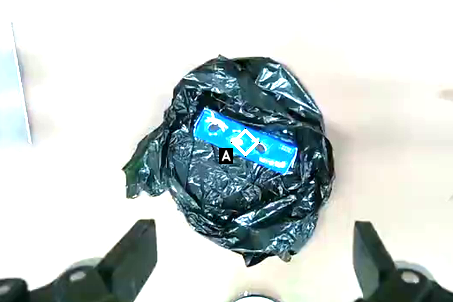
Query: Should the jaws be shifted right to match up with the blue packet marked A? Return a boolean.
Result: False
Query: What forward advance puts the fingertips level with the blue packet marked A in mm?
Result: 419
